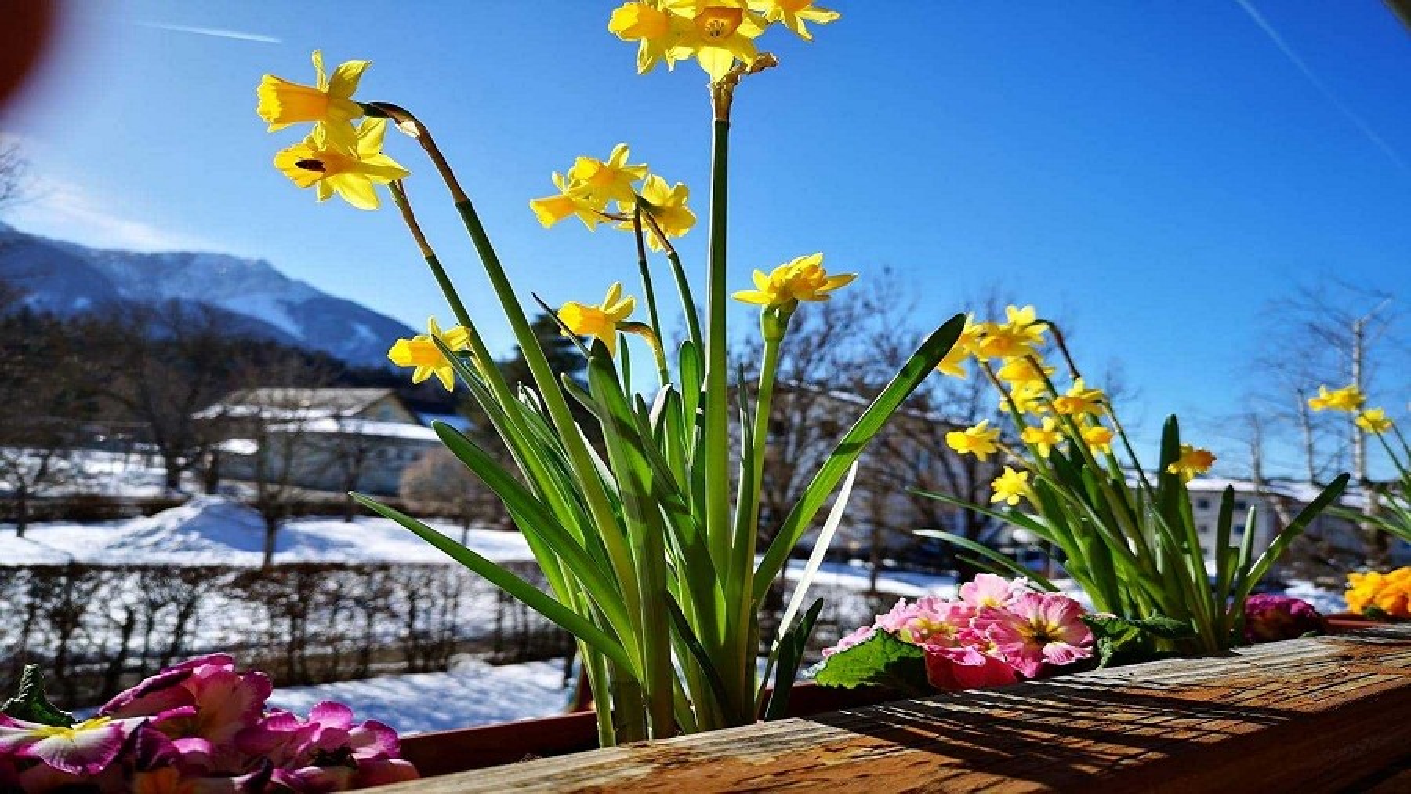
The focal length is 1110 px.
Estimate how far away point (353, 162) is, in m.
0.353
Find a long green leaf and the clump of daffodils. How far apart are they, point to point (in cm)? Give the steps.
Long green leaf: pixel (511, 584), depth: about 36.1 cm
Clump of daffodils: pixel (1107, 495), depth: about 49.3 cm
Difference in the image plane: about 24.2 cm
Depth difference = 49.3 - 36.1 = 13.2 cm
Total distance = sqrt(difference in the image plane^2 + depth difference^2) = sqrt(24.2^2 + 13.2^2) = 27.6 cm
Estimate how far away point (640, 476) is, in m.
0.363
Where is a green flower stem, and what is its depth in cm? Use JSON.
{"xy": [721, 443], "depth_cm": 37.5}
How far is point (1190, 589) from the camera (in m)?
0.489
